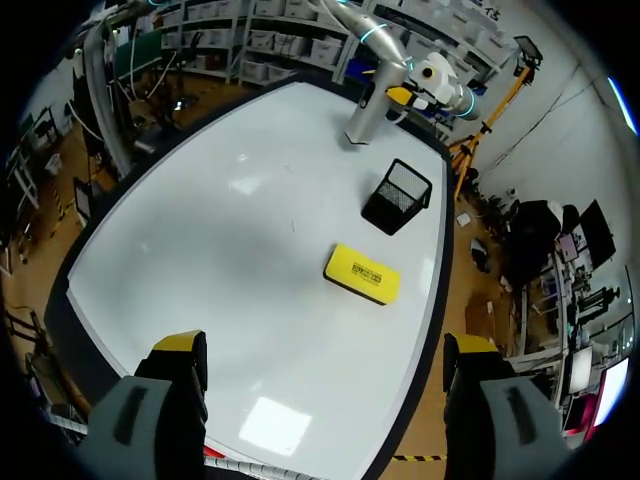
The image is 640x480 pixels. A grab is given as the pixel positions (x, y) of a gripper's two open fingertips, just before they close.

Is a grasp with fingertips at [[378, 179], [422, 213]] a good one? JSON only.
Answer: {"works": true}

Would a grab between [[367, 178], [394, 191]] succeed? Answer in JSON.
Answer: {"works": true}

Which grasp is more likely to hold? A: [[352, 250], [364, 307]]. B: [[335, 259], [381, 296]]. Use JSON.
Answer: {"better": "A", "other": "too_narrow"}

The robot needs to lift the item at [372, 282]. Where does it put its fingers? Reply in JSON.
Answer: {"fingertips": [[377, 260], [386, 313]]}

